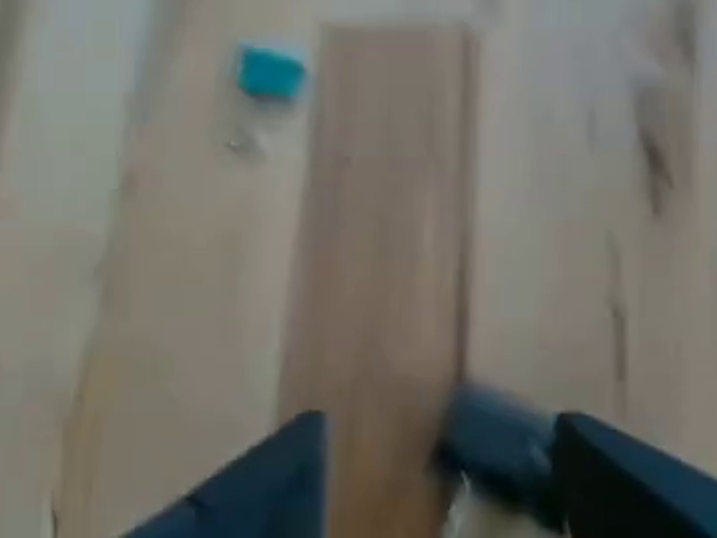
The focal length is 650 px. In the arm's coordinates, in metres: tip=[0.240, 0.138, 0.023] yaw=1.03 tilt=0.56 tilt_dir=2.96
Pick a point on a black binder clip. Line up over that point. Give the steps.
Black binder clip: pixel (495, 442)
Where the gripper would land: (466, 435)
Offset right in the picture: about 0.007 m
Offset up in the picture: about -0.002 m
Picture right, in the arm's axes = (cos(yaw), sin(yaw)) = (cos(1.03), sin(1.03)) = (0.515, 0.857)
Picture up, in the arm's axes = (-sin(yaw), cos(yaw)) = (-0.857, 0.515)
Move = offset right * picture right + offset up * picture up = 0.007 * (0.515, 0.857) + (-0.002) * (-0.857, 0.515) = (0.005, 0.005) m
Goal = tip + move = (0.240, 0.138) + (0.005, 0.005) = (0.245, 0.143) m
Distance to move = sqrt(0.005^2 + 0.005^2) = 0.007 m
Lined up to begin with (within 0.02 m)? 0.007 < 0.02, so yes
